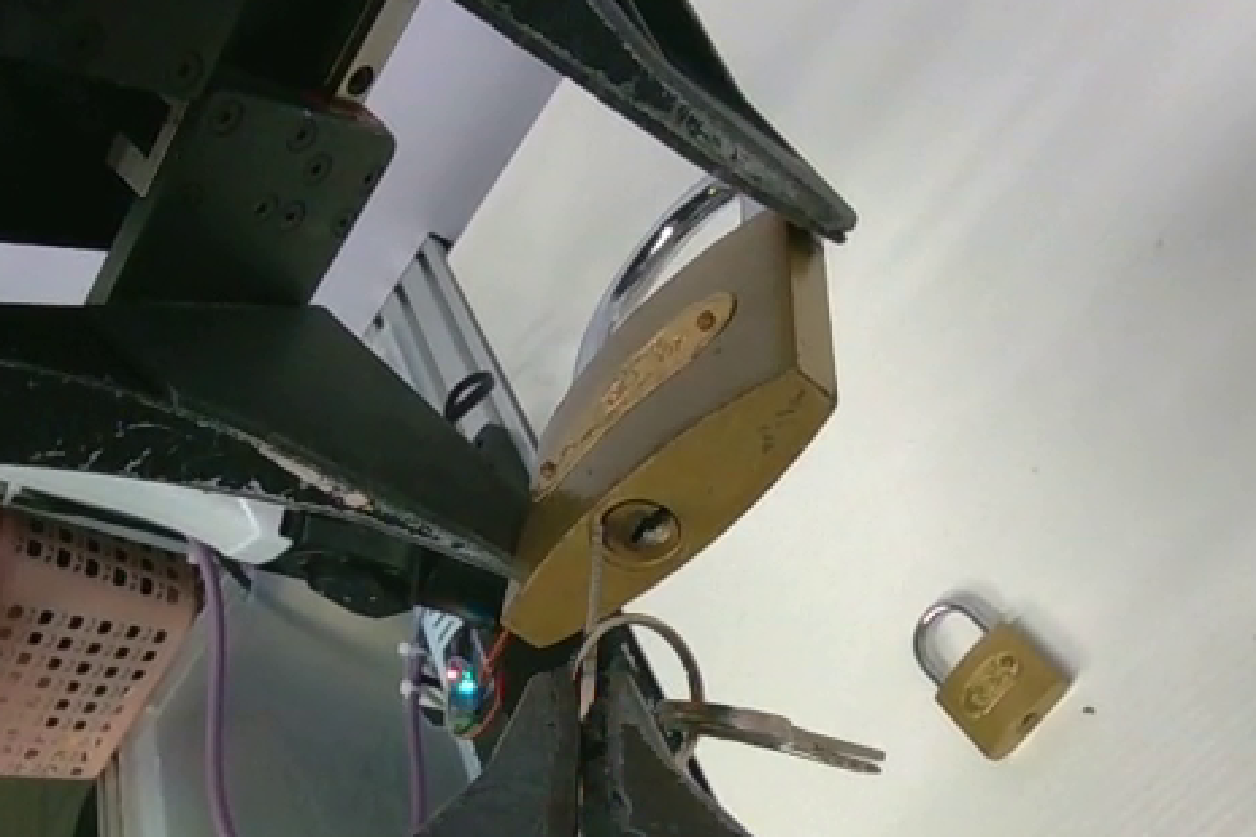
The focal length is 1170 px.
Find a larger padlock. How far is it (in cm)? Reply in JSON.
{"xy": [692, 409], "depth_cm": 16.4}
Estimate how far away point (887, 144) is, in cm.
51.4
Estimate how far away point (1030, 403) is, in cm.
42.5
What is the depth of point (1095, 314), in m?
0.414
